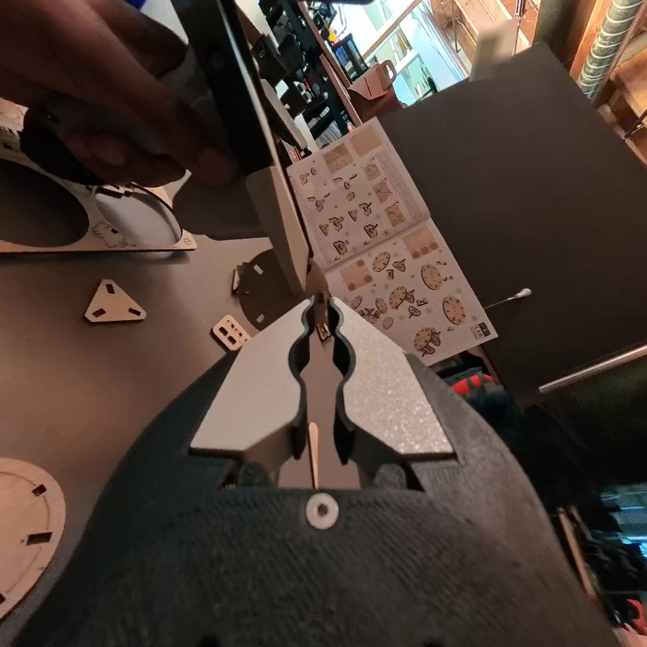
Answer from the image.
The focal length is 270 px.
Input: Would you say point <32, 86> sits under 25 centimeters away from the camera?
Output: Yes.
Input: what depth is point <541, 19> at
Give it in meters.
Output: Close to 2.690 meters.
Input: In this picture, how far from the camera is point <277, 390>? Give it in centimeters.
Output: 8.0 centimeters, roughly.
